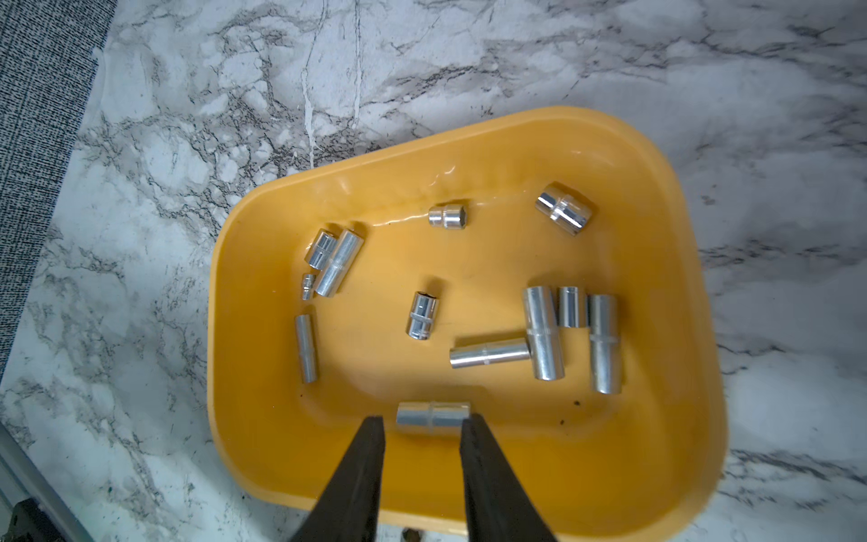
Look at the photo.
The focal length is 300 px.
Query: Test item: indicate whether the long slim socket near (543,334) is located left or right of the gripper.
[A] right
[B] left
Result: A
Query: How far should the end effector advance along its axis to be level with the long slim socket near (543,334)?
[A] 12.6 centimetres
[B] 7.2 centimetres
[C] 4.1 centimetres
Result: B
